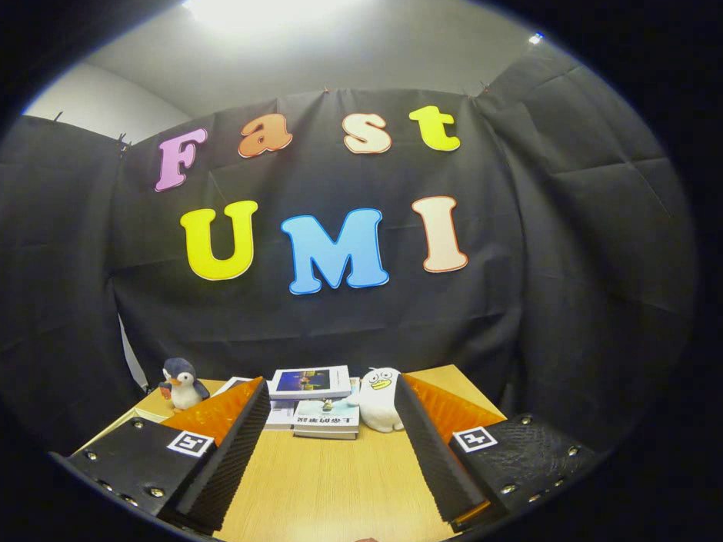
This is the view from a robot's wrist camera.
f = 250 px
The picture puts the penguin at (183, 384) at a depth of 528mm.
Of the spot at (288, 306) and the white plush at (379, 400), the shallower in depth is the white plush at (379, 400).
The 3D distance between the spot at (377, 413) and the white plush at (379, 400) comes to 42mm.
